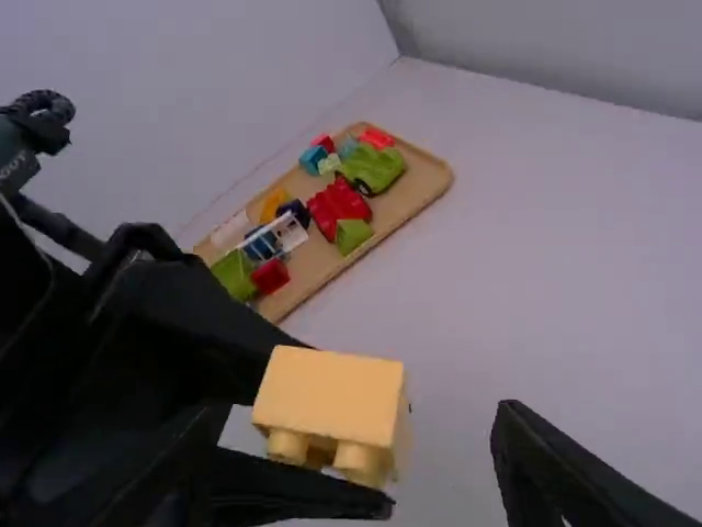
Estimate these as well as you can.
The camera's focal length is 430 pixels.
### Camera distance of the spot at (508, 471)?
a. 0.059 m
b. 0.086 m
b

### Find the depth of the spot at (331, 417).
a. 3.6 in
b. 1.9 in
a

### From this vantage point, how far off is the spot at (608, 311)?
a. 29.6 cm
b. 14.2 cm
a

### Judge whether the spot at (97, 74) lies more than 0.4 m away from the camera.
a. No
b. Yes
b

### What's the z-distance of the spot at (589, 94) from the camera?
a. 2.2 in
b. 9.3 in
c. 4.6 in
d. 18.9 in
d

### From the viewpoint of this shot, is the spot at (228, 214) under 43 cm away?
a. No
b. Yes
a

